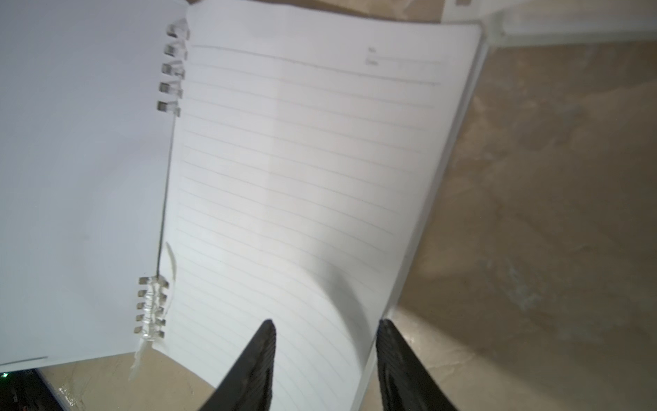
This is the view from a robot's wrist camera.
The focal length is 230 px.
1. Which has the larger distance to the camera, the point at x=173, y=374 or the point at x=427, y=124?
The more distant is the point at x=173, y=374.
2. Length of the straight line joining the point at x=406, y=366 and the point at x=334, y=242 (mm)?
Somewhere around 57 millimeters.
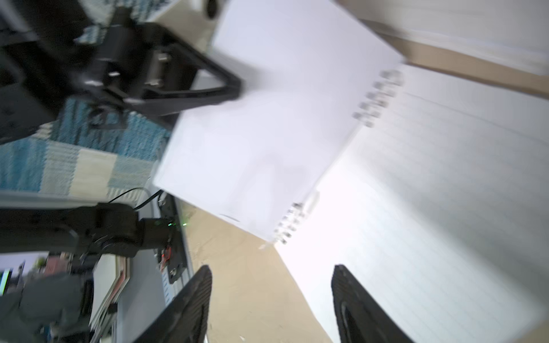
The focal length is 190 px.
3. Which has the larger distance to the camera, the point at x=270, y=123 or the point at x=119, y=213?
The more distant is the point at x=119, y=213.
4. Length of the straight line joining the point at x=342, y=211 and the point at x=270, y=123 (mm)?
Somewhere around 106 millimeters.
